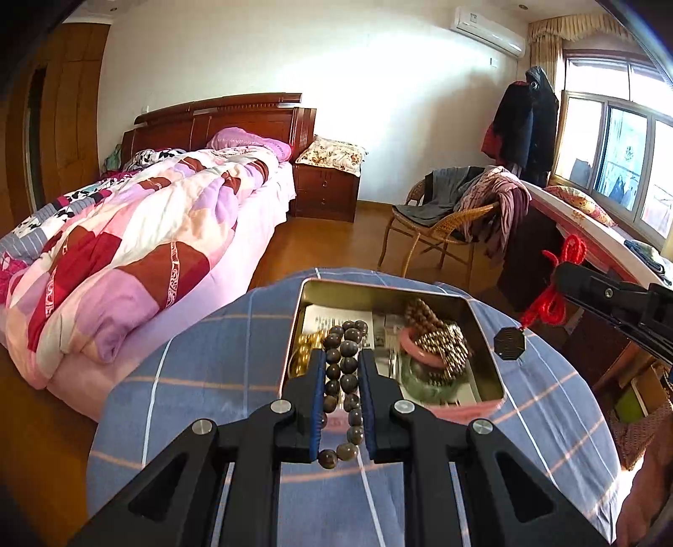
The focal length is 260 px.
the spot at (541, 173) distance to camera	143.6 cm.
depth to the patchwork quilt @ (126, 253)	51.5 cm.
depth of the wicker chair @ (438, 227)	104.5 cm.
